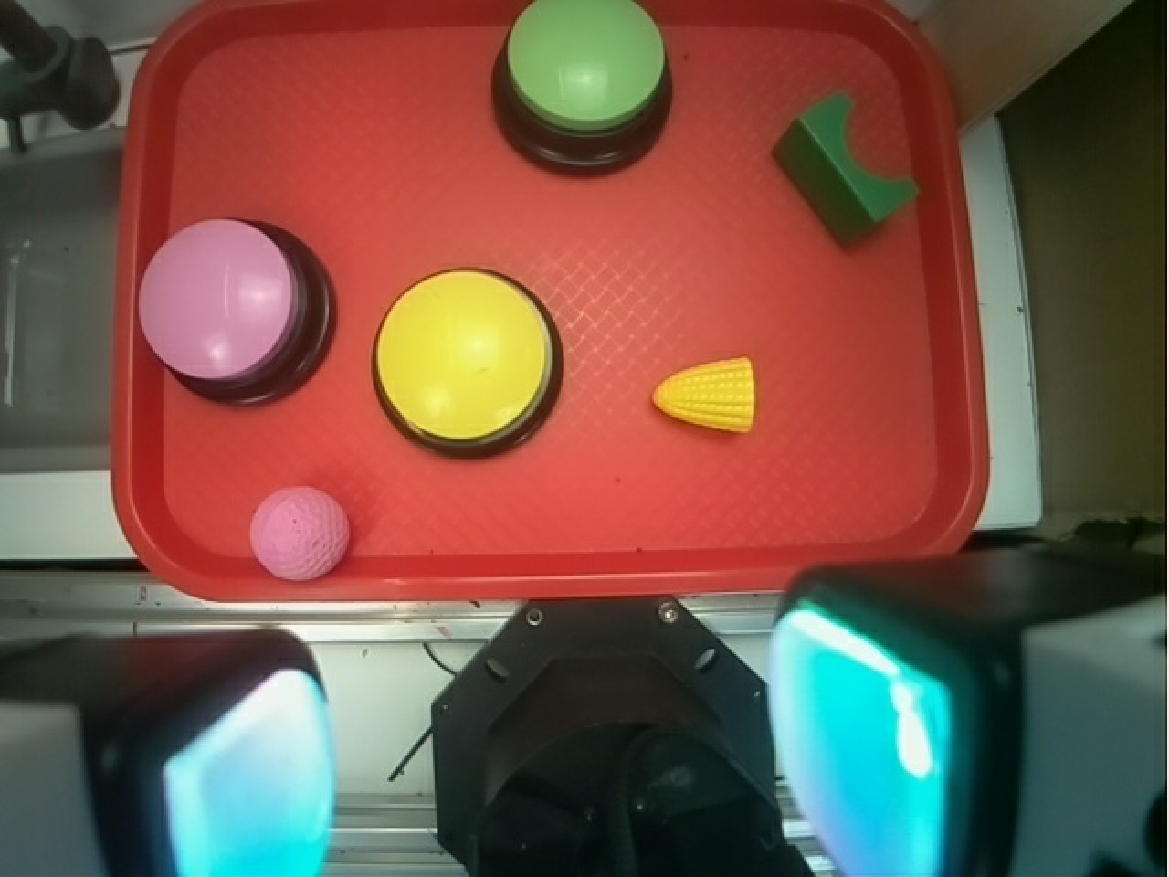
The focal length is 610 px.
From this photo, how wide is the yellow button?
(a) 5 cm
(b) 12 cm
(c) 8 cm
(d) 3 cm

(c) 8 cm

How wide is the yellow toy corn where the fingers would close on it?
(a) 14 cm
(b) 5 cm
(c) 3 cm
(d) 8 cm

(c) 3 cm

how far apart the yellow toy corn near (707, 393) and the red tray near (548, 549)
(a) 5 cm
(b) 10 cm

(b) 10 cm

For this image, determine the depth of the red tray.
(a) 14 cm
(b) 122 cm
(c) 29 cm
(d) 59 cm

(c) 29 cm

